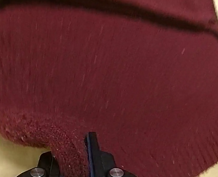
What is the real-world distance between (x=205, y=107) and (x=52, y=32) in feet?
0.817

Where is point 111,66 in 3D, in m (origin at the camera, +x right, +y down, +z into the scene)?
(0.003, -0.023, 0.192)

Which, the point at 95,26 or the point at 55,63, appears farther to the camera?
the point at 95,26

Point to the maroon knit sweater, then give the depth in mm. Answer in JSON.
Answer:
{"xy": [97, 56], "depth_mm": 187}

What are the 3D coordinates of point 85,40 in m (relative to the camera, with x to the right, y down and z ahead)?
(-0.024, -0.051, 0.185)

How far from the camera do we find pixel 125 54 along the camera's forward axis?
205 millimetres

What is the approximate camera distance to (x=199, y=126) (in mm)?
249

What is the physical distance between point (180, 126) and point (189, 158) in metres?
0.048

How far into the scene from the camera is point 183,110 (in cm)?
23.6

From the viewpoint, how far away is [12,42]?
148mm

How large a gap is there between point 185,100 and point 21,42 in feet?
0.718

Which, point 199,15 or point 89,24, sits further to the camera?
point 199,15

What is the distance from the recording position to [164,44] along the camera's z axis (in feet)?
0.803

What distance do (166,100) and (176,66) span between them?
0.190ft

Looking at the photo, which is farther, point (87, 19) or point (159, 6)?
point (159, 6)

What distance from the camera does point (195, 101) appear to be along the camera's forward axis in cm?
25.4

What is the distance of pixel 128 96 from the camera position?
195mm

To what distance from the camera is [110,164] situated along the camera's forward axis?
8.7 cm
